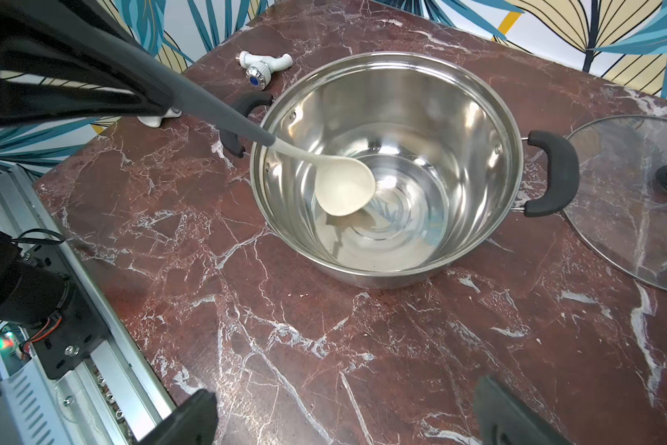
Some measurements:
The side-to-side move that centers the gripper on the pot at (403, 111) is 7.3 centimetres to the right.
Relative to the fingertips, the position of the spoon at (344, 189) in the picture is higher.
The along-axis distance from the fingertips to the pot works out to 31.6 centimetres.
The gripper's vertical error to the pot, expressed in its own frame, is 6.7 centimetres up.
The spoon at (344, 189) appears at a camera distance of 32.5 centimetres.
